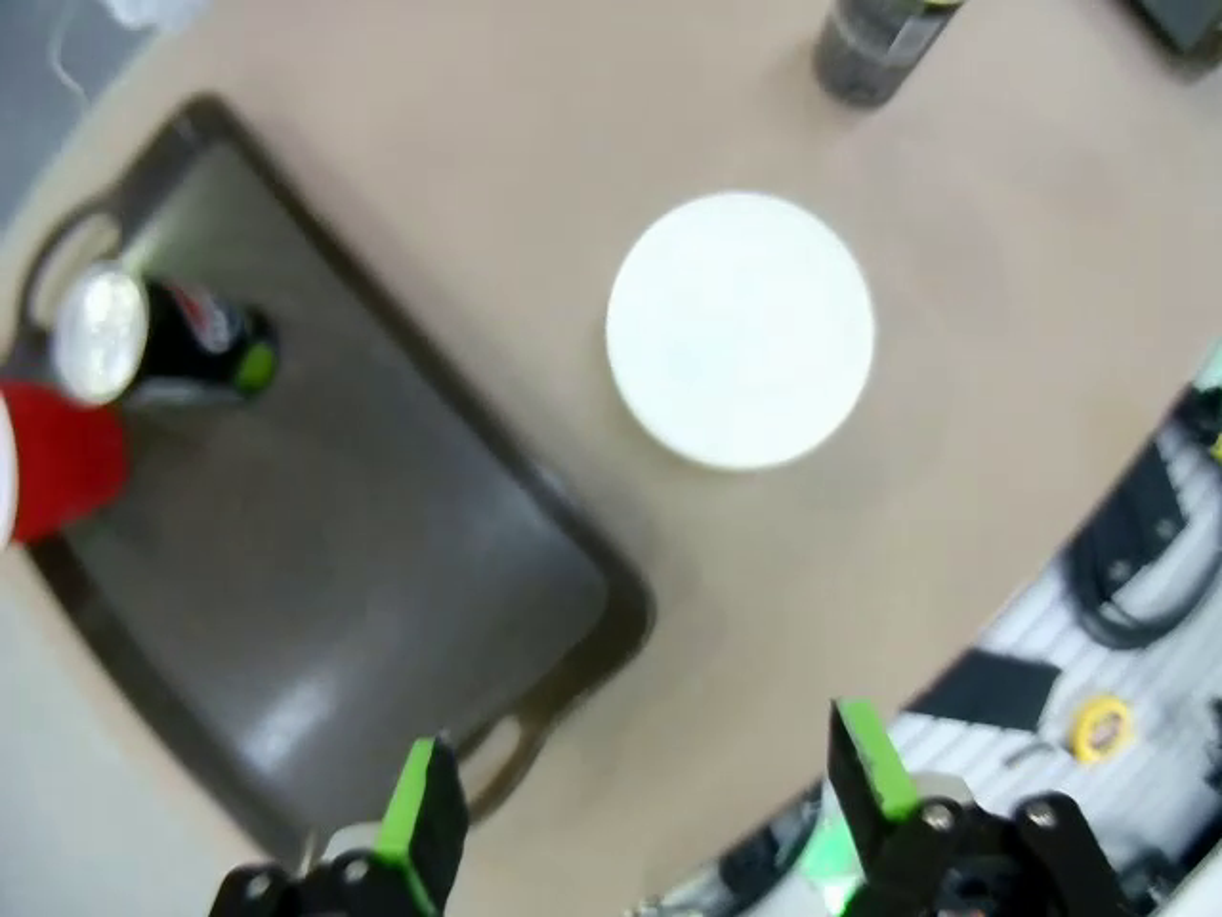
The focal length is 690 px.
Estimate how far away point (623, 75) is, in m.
0.32
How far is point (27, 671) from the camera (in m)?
0.36
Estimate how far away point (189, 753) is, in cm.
33.7
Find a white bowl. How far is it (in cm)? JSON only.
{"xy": [743, 331], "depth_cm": 28.0}
